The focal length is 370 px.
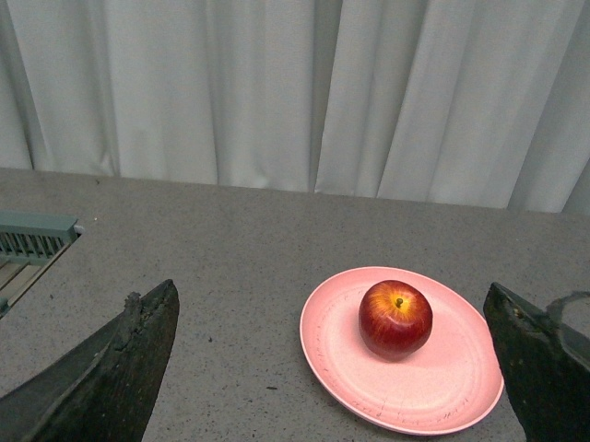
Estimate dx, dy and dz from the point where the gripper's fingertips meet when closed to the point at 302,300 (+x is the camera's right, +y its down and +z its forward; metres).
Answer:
(0.001, 0.081, 0.390)

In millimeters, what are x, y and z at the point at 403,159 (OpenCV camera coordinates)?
(204, -125, 689)

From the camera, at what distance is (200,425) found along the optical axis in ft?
1.13

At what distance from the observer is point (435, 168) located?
2.315ft

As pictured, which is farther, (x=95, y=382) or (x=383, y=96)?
(x=383, y=96)

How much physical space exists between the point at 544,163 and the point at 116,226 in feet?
2.59

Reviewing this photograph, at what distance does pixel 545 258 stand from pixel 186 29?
2.310 feet

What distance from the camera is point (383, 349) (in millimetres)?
387

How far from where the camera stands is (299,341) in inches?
17.17

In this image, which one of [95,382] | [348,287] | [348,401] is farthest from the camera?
[348,287]

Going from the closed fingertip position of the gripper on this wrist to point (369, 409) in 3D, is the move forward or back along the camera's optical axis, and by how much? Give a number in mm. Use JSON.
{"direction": "forward", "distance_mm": 258}

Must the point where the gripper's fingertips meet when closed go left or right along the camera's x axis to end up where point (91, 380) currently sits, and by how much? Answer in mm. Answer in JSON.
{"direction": "left", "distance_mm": 46}

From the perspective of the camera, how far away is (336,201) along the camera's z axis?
0.72 m

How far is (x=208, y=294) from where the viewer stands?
49.4 cm

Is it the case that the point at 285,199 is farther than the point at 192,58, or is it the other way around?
the point at 285,199

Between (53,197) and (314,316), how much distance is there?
55.9 centimetres

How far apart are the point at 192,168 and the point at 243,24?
0.29 metres

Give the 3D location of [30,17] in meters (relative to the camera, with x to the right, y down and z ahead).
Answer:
(-0.438, -0.347, 0.607)

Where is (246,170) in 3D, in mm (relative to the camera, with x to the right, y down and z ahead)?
(-97, -112, 744)

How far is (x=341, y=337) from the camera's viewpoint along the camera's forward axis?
1.422 ft

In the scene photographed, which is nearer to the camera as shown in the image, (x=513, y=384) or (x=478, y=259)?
(x=513, y=384)

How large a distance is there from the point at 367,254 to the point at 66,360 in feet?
1.77

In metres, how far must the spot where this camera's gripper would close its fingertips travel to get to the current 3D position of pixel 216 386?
0.33

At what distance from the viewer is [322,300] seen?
0.47 m

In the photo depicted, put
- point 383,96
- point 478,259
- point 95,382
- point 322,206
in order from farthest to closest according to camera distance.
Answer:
point 322,206 > point 383,96 > point 478,259 > point 95,382

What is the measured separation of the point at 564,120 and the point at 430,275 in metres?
0.40

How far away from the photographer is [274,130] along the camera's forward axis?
687 mm
